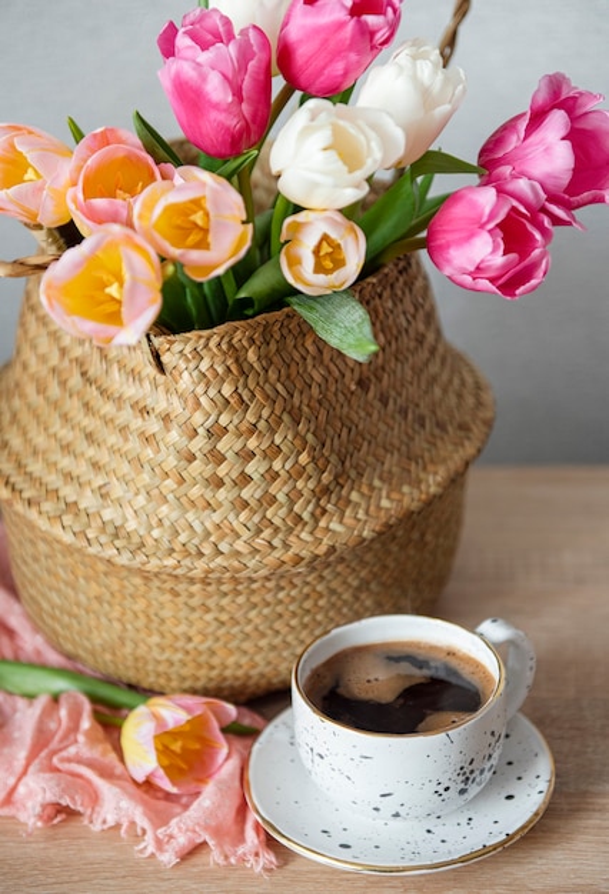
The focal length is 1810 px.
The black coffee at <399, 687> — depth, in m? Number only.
0.908
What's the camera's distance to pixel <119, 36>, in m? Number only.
1.139
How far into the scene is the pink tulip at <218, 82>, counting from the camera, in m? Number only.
0.792
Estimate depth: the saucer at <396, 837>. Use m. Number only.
0.884
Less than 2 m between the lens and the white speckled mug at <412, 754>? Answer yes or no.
yes
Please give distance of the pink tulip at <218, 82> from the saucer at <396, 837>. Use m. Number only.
0.372
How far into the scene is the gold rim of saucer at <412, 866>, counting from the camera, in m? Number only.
0.864
